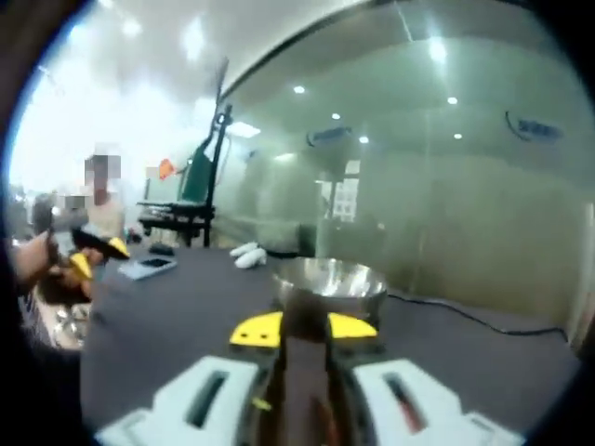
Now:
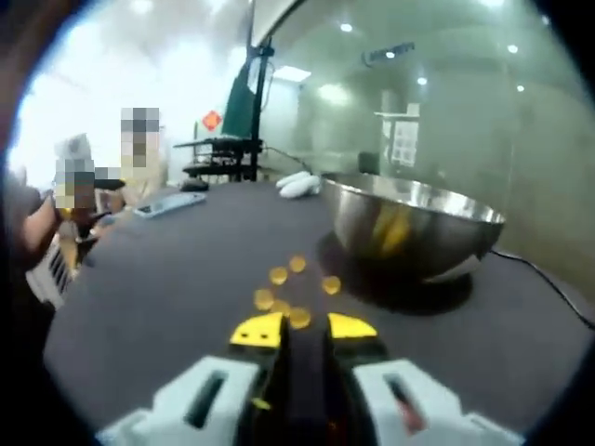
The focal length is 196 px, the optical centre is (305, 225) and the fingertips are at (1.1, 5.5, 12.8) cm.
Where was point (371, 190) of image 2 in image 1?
[303, 272]
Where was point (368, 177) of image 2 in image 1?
[301, 261]
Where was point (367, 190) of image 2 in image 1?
[300, 273]
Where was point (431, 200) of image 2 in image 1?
[344, 277]
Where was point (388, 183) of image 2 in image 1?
[316, 264]
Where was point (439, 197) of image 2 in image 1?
[350, 274]
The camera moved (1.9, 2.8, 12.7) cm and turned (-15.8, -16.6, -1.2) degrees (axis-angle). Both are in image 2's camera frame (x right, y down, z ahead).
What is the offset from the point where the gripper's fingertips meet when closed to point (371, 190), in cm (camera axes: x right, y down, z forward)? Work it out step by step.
Match in image 1: (303, 272)
Lens distortion: too large to triangulate
Depth by eye ≈ 24.8 cm
Right of the camera ≈ 8.8 cm
Down from the camera ≈ -4.7 cm
From the fingertips = (right, down, depth) - fingertips = (8.8, -4.7, 24.8) - (1.1, 5.5, 12.8) = (7.7, -10.2, 12.0) cm
Would closing now pinch that exact spot? no
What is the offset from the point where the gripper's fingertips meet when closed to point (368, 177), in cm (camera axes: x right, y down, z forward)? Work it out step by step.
Match in image 1: (301, 261)
Lens distortion: too large to triangulate
Depth by eye ≈ 25.2 cm
Right of the camera ≈ 8.6 cm
Down from the camera ≈ -6.4 cm
From the fingertips = (right, down, depth) - fingertips = (8.6, -6.4, 25.2) - (1.1, 5.5, 12.8) = (7.5, -11.9, 12.4) cm
Would closing now pinch that exact spot? no
